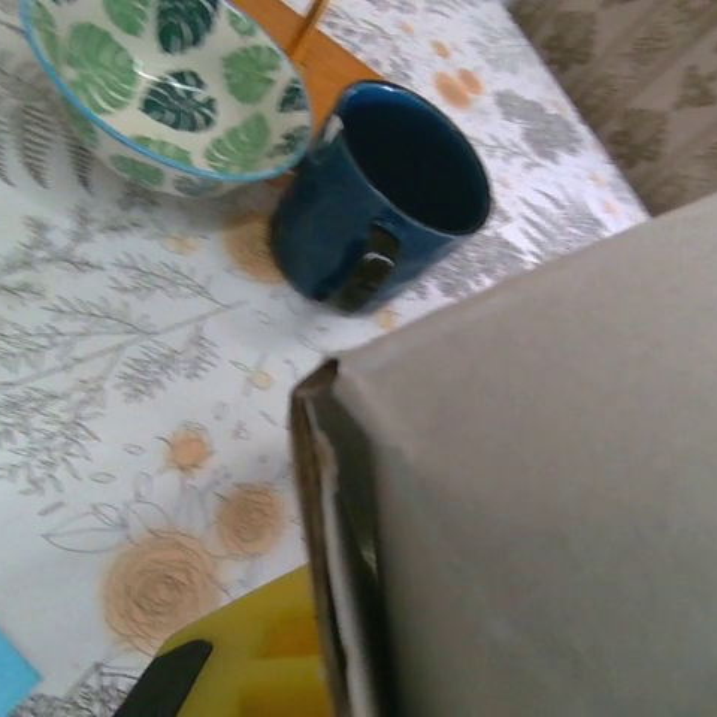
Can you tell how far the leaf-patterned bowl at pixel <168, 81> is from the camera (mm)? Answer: 297 millimeters
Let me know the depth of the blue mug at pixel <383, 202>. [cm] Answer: 24.0 centimeters
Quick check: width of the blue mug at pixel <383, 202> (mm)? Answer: 81 millimeters
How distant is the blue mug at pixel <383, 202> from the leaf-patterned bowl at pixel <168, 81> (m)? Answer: 0.147 meters
